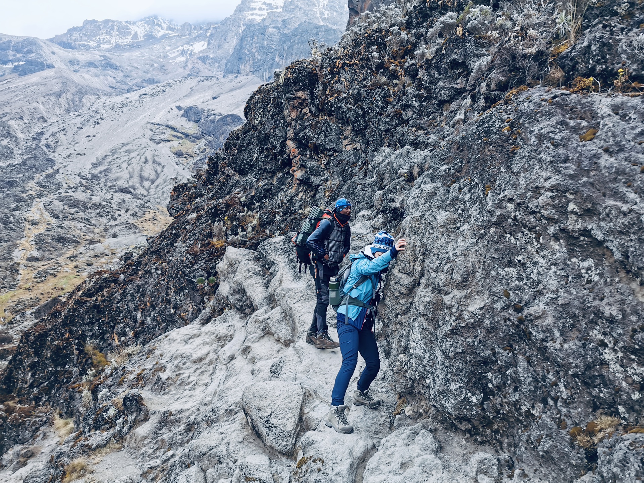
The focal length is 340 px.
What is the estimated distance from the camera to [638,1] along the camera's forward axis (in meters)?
6.26

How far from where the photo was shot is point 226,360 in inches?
428

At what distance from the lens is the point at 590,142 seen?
214 inches

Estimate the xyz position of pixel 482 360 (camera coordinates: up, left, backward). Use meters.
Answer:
(-1.94, -2.62, -5.61)

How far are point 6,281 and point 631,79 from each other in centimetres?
5119

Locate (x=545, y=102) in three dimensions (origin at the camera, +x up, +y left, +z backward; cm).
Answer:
(257, -414, -635)

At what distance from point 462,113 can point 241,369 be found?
967 cm

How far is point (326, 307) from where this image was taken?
8453mm

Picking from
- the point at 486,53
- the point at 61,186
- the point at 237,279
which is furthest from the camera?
the point at 61,186

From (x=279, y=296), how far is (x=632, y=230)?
8.85m

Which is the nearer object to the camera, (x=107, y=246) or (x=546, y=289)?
(x=546, y=289)

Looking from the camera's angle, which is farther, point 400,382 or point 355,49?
point 355,49

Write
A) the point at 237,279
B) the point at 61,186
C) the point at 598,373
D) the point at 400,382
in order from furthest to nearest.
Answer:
the point at 61,186 > the point at 237,279 > the point at 400,382 > the point at 598,373

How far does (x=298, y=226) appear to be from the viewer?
46.0 ft

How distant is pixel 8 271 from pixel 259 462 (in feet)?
156

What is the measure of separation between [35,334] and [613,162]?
833 inches

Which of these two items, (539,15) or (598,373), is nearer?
(598,373)

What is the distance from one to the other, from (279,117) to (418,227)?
1233 cm

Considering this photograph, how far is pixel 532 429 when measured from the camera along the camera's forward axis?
4.87m

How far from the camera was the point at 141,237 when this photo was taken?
54781 mm

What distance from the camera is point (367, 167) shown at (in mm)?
12922

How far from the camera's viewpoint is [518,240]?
577 cm

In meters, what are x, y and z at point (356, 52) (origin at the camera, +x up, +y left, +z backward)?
(8.39, -1.54, -15.21)
